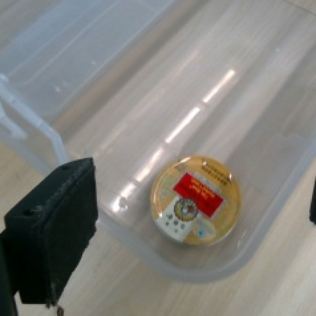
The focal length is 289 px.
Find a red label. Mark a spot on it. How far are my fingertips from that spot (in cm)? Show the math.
Where the fingertips would meet: at (205, 173), depth ≈ 11.2 cm
Red label: at (195, 199), depth ≈ 21.7 cm
Forward = object depth - fingertip depth = 21.7 - 11.2 = 10.5 cm
Right of the fingertips ≈ 0.3 cm
Down from the fingertips ≈ 2.6 cm
Straight-line distance = √(forward² + right² + down²) = √(10.5² + 0.3² + 2.6²) = 10.8 cm
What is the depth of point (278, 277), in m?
0.220
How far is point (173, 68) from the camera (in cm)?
29.8
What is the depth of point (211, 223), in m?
0.212
